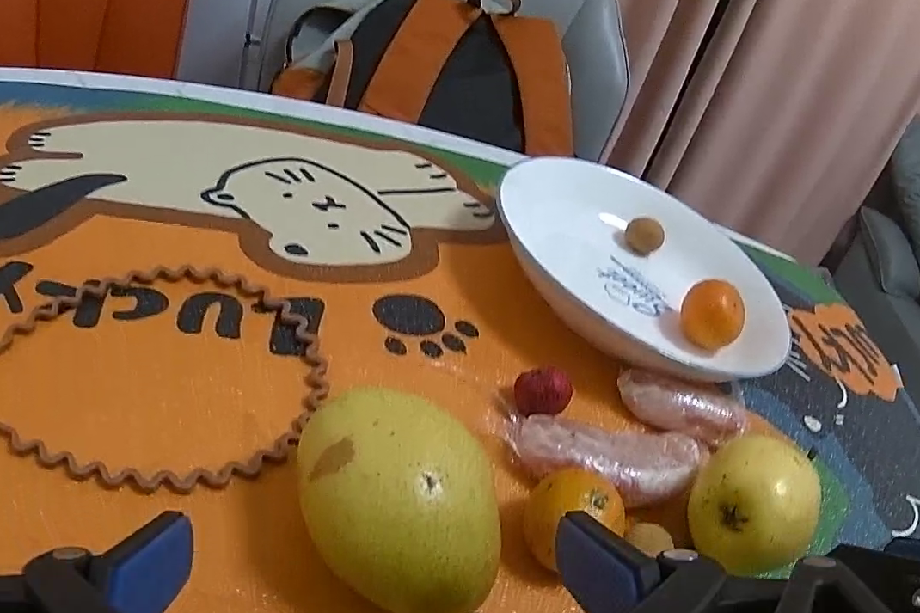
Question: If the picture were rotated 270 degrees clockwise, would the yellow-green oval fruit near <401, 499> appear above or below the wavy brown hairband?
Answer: Above.

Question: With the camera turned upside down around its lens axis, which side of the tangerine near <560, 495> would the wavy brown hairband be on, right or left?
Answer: Right.

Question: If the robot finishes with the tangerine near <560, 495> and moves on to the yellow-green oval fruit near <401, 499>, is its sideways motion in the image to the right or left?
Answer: Left.

